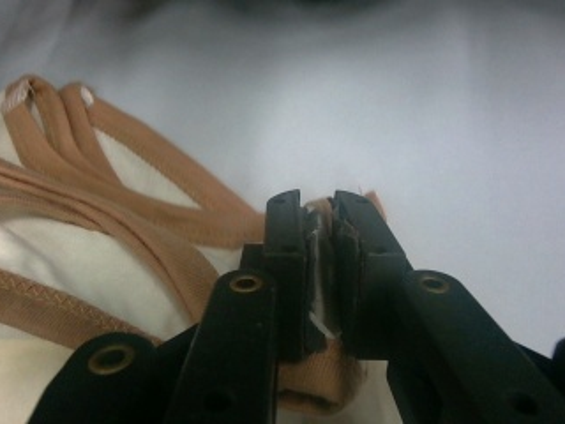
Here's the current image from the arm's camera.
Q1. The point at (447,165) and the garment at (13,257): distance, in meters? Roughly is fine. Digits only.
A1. 0.14

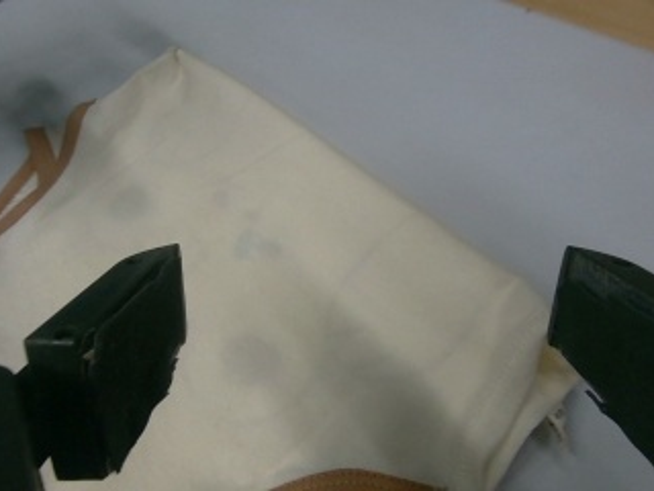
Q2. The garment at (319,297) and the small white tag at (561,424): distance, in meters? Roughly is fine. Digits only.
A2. 0.09

